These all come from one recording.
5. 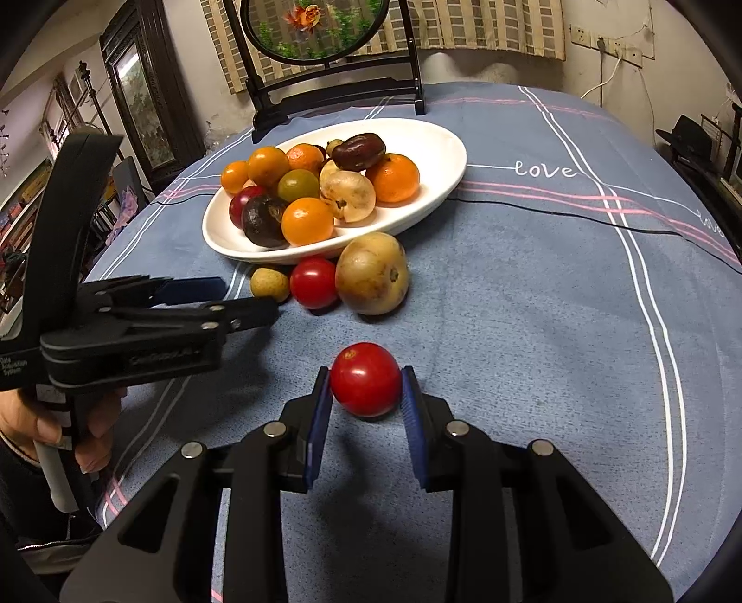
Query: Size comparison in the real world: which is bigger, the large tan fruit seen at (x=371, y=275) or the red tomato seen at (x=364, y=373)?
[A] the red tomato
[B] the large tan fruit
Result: B
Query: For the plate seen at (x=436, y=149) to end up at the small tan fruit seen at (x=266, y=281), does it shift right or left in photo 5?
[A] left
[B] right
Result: A
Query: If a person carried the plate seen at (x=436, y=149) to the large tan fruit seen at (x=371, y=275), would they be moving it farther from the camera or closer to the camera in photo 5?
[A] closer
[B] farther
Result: A
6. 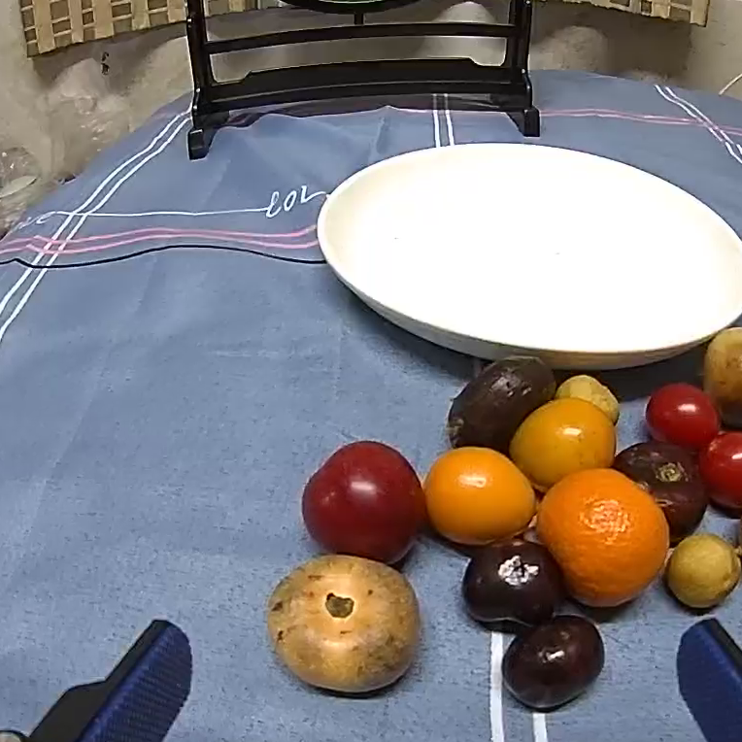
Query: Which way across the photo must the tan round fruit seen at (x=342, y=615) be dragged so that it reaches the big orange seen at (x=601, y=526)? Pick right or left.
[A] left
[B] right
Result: B
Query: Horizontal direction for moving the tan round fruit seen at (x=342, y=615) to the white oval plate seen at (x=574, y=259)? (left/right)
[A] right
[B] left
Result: A
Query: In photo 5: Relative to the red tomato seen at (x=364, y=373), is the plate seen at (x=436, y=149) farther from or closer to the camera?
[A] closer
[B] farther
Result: B
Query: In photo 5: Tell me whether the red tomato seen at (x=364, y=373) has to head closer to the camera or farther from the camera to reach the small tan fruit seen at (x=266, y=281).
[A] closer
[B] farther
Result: B
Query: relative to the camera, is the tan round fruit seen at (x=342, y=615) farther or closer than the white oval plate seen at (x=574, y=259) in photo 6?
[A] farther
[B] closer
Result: B
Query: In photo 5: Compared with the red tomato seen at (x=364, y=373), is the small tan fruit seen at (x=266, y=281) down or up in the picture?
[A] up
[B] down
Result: A
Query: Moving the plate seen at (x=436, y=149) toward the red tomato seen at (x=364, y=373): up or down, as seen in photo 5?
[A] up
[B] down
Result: B
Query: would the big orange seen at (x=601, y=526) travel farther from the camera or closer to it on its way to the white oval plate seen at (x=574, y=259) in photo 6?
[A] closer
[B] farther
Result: B
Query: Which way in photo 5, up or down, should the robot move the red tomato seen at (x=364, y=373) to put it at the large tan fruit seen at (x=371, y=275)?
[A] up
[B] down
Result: A
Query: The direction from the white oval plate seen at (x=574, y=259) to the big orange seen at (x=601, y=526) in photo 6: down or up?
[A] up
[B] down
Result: B
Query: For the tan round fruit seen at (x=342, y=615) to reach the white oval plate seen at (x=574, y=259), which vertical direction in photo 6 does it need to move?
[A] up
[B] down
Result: A
